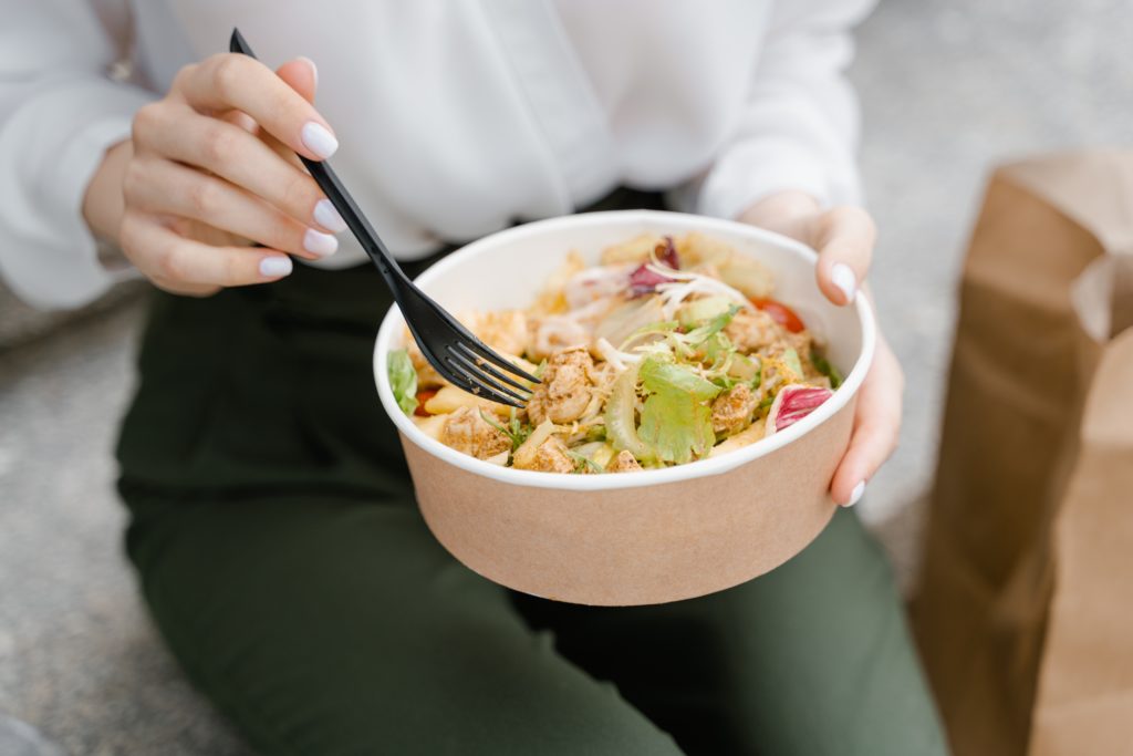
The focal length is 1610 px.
is the green leafy garnish at (676, 411) over 1 centimetre wide -> Yes.
Measure the width of the kraft paper bowl at (650, 504) from the image. Report lengths in cm. A rough figure will do. Say it as you would aloud. -> Fourteen centimetres.
What is the longest dimension of the black plastic fork at (416, 303)? Report lengths in cm. A rough figure will do. Say it as you would aloud. -> Sixteen centimetres.
Compute the depth of the chicken piece at (563, 387) in camera coordinates. Report lengths in cm. A rough figure will do. Say it as you would aloud. -> Fifty-three centimetres.
